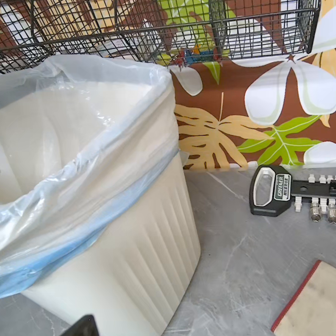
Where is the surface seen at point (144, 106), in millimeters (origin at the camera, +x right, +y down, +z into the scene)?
(-18, -48, 231)

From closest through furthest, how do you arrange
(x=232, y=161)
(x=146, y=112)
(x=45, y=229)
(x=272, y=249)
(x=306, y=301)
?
(x=45, y=229) < (x=146, y=112) < (x=306, y=301) < (x=272, y=249) < (x=232, y=161)

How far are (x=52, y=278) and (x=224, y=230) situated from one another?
0.32 m

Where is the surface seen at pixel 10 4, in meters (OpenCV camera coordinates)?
(-0.265, -0.266, 0.538)

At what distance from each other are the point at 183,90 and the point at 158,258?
13.55 inches

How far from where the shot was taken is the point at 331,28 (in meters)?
0.39

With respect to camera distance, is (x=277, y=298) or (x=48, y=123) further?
(x=48, y=123)

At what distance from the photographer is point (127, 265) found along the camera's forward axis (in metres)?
0.26

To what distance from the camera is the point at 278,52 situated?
17.12 inches

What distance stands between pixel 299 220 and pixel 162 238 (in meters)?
0.28

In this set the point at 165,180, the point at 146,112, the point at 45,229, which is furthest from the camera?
the point at 165,180

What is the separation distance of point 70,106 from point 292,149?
437mm

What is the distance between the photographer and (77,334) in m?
0.09

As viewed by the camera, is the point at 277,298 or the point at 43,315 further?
the point at 43,315

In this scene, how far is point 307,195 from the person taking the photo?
1.459 feet

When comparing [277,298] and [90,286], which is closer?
[90,286]

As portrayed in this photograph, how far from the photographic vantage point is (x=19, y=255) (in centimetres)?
18.7

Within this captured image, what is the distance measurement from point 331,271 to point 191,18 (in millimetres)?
448

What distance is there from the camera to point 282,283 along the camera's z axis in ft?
1.18

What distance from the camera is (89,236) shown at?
0.700 feet

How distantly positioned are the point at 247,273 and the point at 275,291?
0.05 meters

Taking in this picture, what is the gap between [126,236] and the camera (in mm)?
251

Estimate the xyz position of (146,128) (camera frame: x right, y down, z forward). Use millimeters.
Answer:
(-16, -33, 243)
